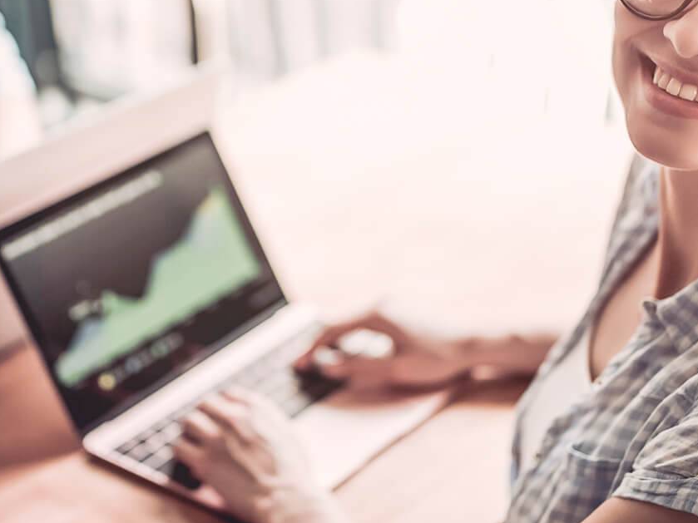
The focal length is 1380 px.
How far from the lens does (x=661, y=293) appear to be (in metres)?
1.27

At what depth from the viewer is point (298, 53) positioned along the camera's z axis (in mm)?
3531

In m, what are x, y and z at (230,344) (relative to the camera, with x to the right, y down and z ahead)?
(-0.14, 0.09, 1.58)

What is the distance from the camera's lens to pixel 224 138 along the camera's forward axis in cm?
202

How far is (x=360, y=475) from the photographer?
139cm

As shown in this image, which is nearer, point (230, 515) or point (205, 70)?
point (230, 515)

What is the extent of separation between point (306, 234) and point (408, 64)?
518 millimetres

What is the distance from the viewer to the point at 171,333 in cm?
154

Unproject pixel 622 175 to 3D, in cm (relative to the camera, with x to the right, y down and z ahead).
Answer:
(38, -12, 192)

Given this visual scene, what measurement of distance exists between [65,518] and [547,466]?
462 mm

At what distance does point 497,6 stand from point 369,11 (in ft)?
1.21

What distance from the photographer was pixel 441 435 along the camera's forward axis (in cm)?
145

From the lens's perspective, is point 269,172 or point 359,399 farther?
point 269,172

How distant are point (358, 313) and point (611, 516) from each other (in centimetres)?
58

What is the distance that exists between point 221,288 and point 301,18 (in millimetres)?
1990

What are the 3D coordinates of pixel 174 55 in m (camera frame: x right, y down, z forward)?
(-0.49, -0.58, 3.85)

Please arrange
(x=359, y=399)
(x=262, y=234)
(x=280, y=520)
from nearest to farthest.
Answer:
(x=280, y=520)
(x=359, y=399)
(x=262, y=234)

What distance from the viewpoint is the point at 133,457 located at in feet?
4.63

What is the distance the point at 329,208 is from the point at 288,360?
1.16 ft

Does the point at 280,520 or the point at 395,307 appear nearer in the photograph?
the point at 280,520

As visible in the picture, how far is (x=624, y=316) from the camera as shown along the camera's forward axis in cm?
135

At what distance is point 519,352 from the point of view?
1.52 m

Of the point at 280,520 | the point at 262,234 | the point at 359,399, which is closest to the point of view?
the point at 280,520
